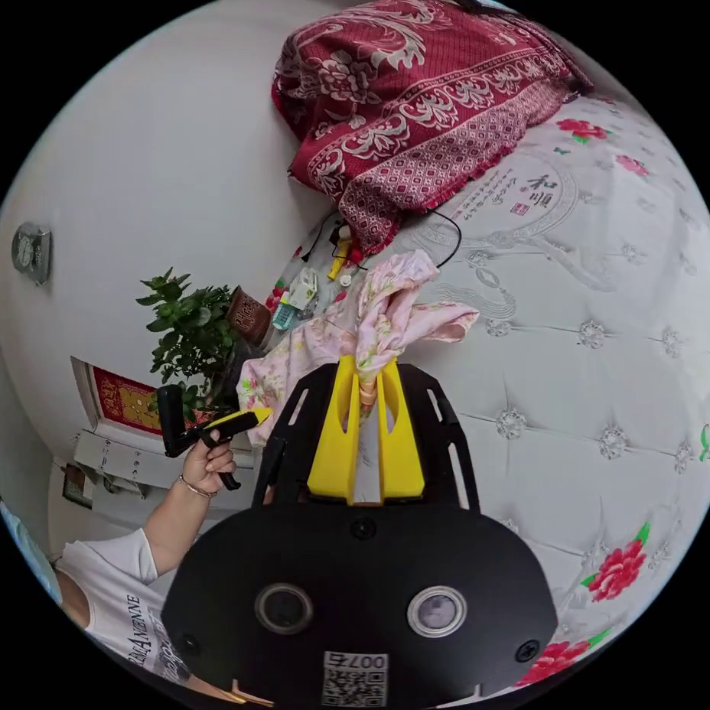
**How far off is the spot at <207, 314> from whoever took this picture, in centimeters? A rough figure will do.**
38 centimeters.

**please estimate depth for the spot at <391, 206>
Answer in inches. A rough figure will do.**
16 inches.

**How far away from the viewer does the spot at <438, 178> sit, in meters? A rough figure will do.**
0.32 meters.

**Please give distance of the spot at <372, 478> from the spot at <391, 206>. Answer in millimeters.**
510 millimeters.

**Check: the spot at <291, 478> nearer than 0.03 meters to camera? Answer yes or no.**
No.

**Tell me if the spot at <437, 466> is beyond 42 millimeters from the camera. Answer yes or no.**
Yes.

